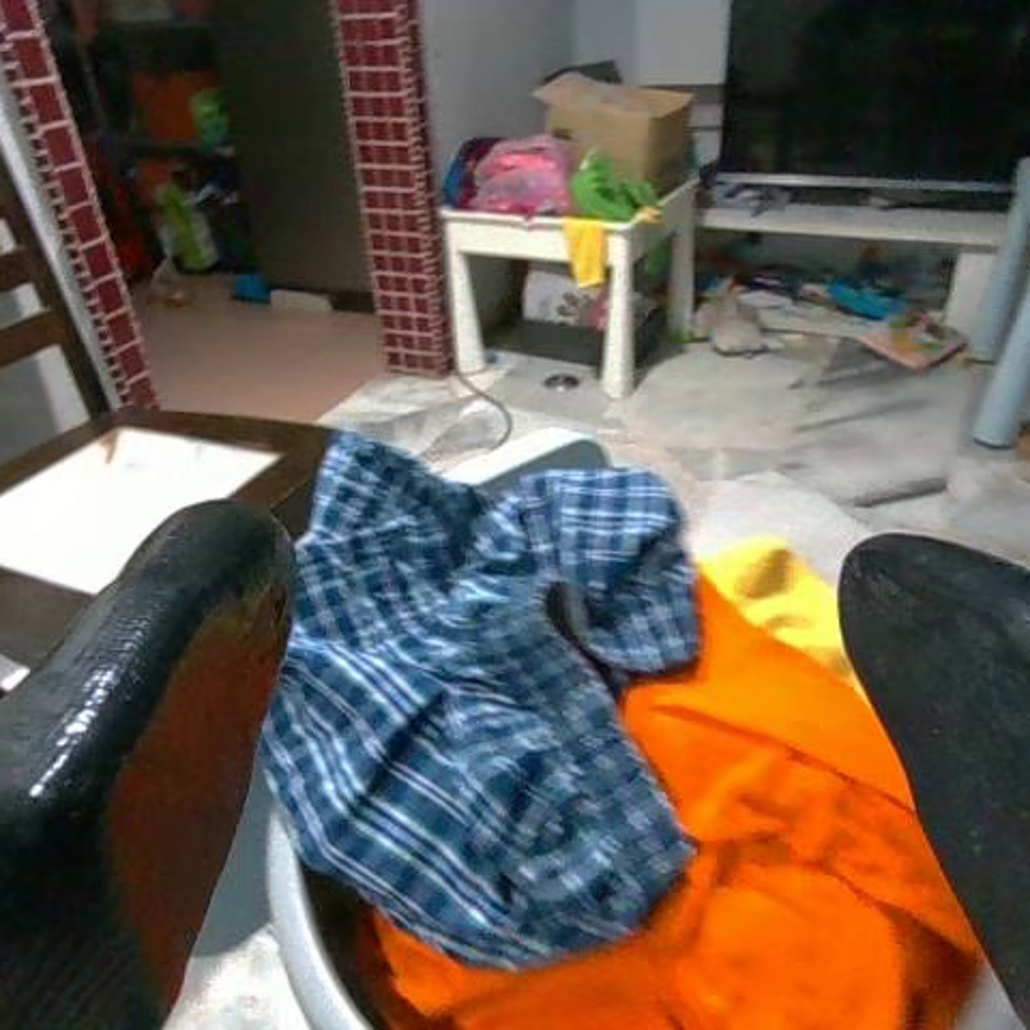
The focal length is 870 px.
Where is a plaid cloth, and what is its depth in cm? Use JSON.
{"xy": [455, 773], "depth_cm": 36.8}
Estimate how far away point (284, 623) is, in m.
0.098
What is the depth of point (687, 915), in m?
0.367
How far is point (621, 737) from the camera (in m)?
0.382
